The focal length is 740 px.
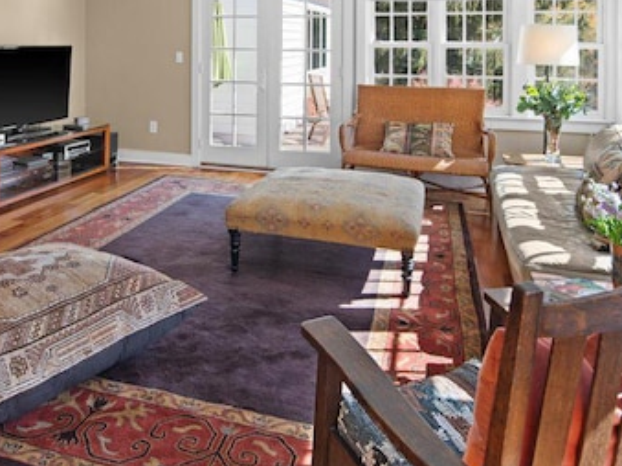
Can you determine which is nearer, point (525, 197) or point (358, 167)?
point (525, 197)

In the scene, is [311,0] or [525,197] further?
[311,0]

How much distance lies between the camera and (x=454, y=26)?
7.00 metres

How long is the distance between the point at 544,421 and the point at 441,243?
150 inches

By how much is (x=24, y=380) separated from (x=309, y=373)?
1.08 metres

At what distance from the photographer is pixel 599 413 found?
4.08 ft

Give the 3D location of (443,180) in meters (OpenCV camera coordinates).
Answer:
(1.20, -0.49, 6.86)

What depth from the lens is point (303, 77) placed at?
732cm

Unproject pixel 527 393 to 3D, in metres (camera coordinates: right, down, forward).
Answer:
(0.32, 0.24, 1.14)

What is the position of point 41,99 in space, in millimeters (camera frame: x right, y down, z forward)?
(-2411, -1189, 6360)

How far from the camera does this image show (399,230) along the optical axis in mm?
3792

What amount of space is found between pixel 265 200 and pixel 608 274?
1.79 metres

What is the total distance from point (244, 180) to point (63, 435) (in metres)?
4.71

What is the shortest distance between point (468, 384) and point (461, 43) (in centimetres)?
554

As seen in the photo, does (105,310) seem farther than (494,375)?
Yes

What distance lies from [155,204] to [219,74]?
2208mm

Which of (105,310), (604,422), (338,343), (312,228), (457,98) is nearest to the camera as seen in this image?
(604,422)

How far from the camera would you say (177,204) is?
5819 mm

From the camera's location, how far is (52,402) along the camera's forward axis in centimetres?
257

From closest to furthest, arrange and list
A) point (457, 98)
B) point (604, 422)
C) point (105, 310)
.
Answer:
point (604, 422) → point (105, 310) → point (457, 98)

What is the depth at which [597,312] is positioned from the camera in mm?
1131

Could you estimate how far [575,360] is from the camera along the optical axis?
1169 mm

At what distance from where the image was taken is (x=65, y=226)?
5.07 m
